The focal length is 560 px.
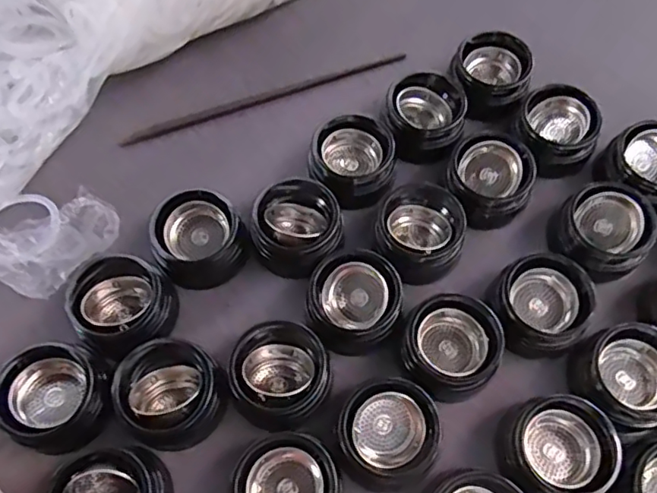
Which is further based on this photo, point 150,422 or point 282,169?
point 282,169

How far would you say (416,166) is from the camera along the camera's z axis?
0.437 metres

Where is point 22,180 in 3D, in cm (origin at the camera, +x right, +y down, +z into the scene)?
(-22.5, -4.8, 41.9)

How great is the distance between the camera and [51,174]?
426 millimetres

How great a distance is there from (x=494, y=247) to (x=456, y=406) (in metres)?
0.122

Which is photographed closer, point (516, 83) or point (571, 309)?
point (571, 309)

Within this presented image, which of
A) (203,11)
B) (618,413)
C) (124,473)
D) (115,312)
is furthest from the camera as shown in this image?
(203,11)

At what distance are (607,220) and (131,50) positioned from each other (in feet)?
1.195

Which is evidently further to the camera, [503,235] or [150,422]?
[503,235]

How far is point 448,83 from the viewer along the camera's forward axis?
429mm

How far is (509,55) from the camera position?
0.458m

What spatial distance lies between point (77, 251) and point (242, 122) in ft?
0.520

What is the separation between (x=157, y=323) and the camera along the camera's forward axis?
36.3cm

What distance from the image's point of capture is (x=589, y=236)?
41.1 cm

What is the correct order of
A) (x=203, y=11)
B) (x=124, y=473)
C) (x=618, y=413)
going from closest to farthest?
1. (x=124, y=473)
2. (x=618, y=413)
3. (x=203, y=11)

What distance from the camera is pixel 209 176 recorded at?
431 millimetres

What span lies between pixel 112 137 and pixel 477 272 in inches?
11.64

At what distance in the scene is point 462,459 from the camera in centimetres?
34.1

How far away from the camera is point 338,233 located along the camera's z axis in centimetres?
38.7

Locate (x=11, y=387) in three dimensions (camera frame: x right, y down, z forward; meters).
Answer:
(-0.190, 0.084, 0.334)

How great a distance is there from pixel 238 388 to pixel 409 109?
247 mm

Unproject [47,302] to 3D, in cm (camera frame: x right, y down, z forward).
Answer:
(-19.1, 3.9, 38.1)

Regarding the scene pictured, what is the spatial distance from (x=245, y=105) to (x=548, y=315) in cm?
28.0
